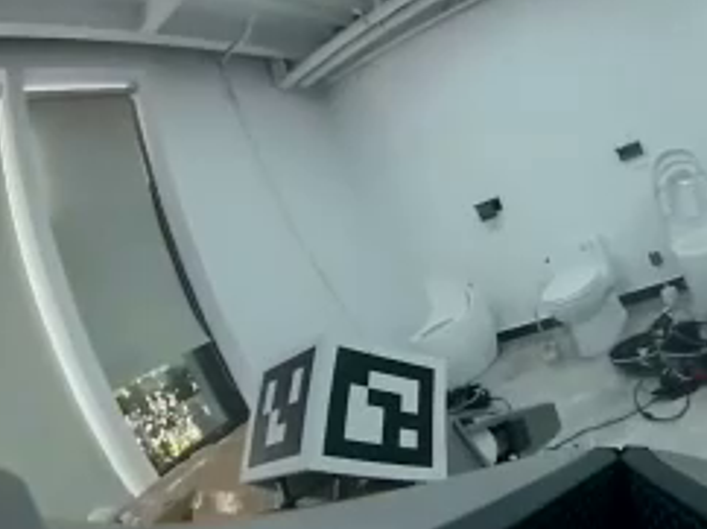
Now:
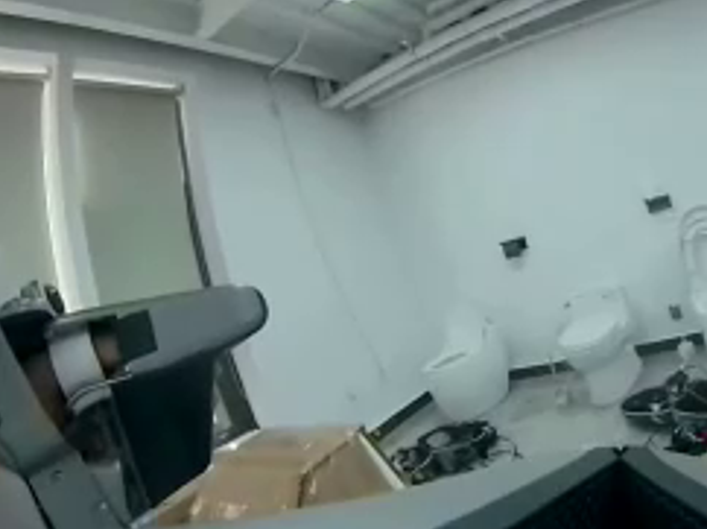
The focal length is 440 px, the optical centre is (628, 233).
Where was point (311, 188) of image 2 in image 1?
[276, 171]
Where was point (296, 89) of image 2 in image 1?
[251, 72]
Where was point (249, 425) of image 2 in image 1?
[242, 414]
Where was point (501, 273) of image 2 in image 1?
[477, 236]
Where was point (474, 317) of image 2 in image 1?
[456, 282]
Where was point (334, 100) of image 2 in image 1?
[290, 79]
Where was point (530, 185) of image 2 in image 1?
[498, 143]
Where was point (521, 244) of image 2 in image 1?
[495, 205]
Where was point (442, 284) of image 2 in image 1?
[420, 254]
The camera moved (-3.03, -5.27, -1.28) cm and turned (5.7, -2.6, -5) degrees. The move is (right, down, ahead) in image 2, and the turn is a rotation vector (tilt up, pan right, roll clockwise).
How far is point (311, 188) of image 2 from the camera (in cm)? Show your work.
Match in image 1: (276, 171)
Lens distortion: too large to triangulate
Depth by eye ≈ 268.1 cm
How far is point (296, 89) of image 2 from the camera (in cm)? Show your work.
Match in image 1: (251, 72)
Lens distortion: too large to triangulate
Depth by eye ≈ 269.2 cm
